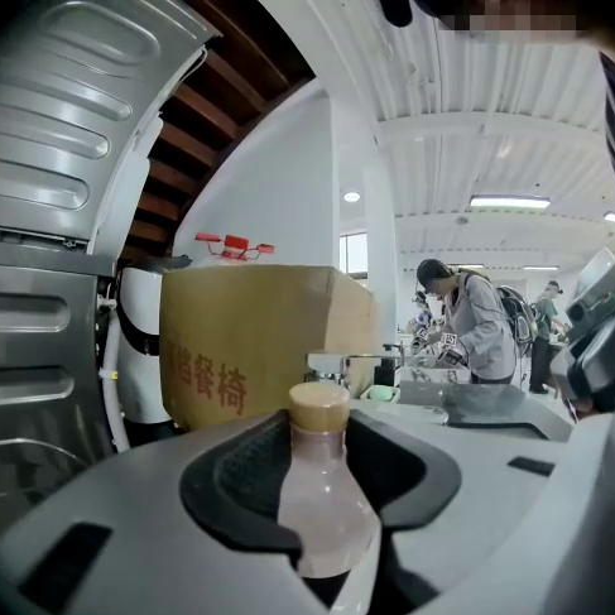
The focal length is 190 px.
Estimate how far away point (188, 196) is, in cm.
118.6
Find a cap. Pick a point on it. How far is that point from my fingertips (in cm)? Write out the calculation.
Where the fingertips would meet: at (331, 409), depth ≈ 11.0 cm
Cap: at (321, 403), depth ≈ 8.9 cm
Ahead = object depth - fingertip depth = 8.9 - 11.0 = -2.1 cm
Right of the fingertips ≈ -0.7 cm
Down from the fingertips ≈ -1.3 cm
Total distance = sqrt(ahead^2 + right^2 + down^2) = sqrt((-2.1)^2 + (-0.7)^2 + (-1.3)^2) = 2.6 cm
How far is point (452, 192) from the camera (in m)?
2.052
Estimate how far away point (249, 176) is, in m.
1.136
